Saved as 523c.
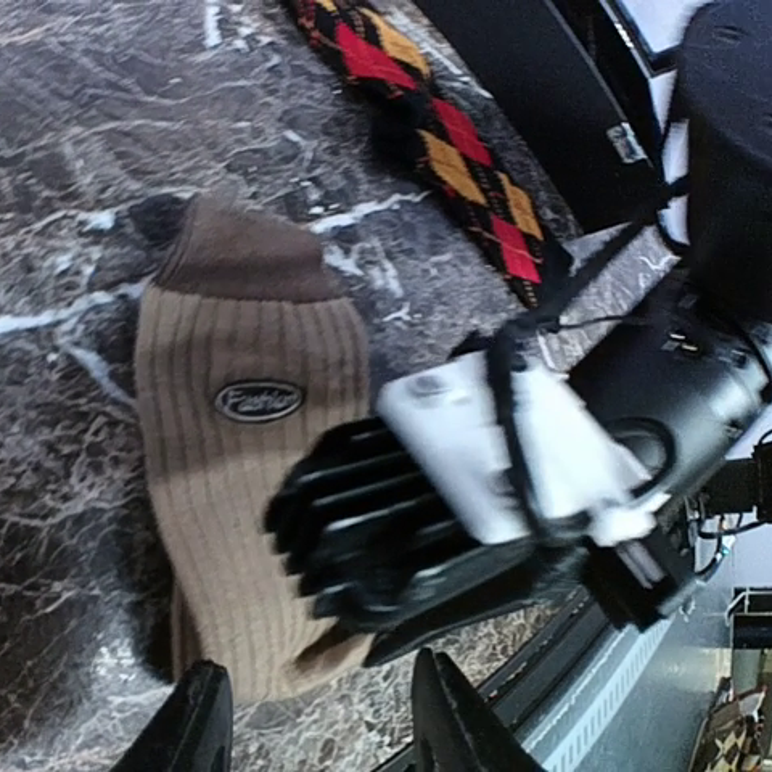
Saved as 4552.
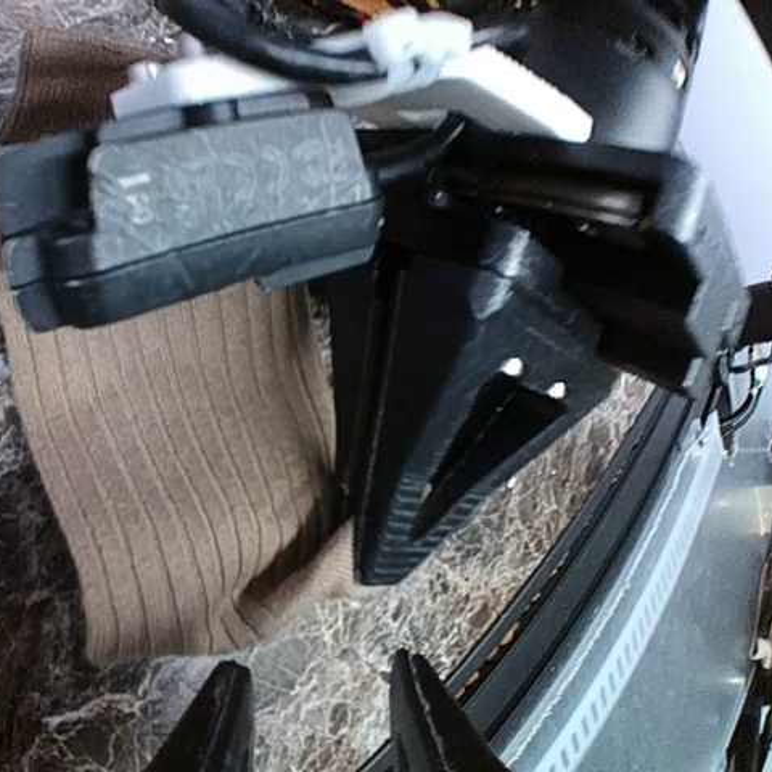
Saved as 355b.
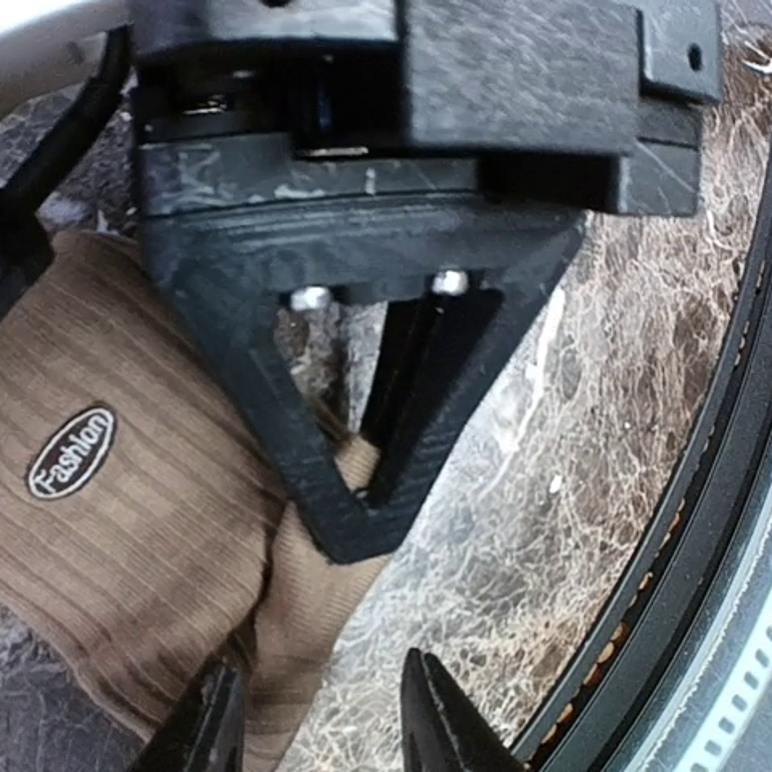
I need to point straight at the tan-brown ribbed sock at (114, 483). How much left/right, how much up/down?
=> 4.7 centimetres to the left and 1.9 centimetres up in the gripper's frame.
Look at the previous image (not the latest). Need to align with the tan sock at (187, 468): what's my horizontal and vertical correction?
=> 3.3 centimetres to the left and 1.5 centimetres up should do it.
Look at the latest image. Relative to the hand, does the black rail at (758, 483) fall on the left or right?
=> Going by the photo, right.
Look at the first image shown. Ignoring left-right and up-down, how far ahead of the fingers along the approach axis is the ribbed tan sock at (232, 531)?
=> I'd say 5.4 centimetres.
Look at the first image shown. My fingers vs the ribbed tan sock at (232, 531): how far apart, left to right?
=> 2.4 centimetres to the left, approximately.
